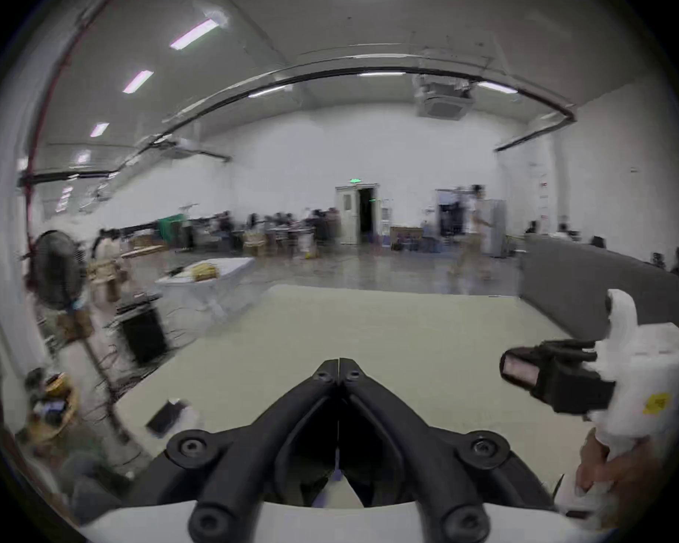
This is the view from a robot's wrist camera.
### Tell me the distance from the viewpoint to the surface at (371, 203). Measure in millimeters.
about 7025 mm

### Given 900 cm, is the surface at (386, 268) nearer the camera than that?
yes

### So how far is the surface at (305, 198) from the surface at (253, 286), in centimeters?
about 497.8 cm

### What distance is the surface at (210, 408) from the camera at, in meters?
about 0.484 m

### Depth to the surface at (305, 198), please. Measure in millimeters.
about 7199 mm

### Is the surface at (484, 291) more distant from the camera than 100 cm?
yes

